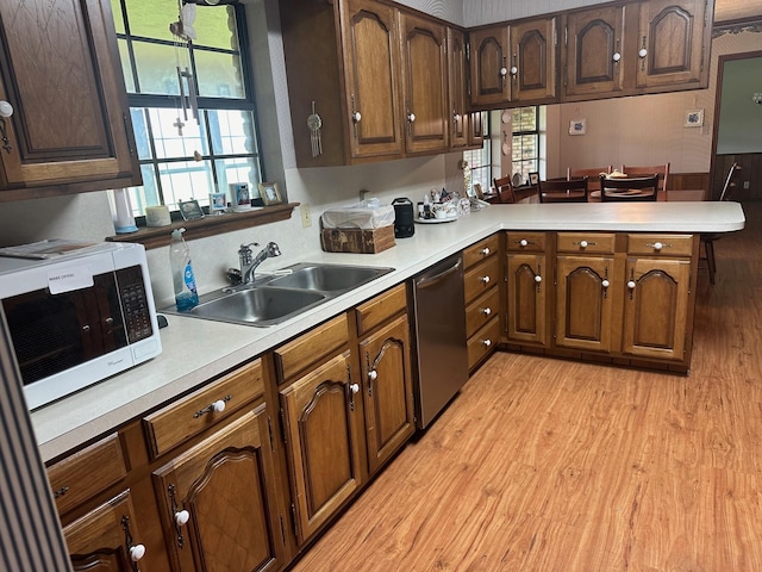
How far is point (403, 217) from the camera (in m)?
2.93
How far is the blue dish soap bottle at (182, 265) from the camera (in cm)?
191.7
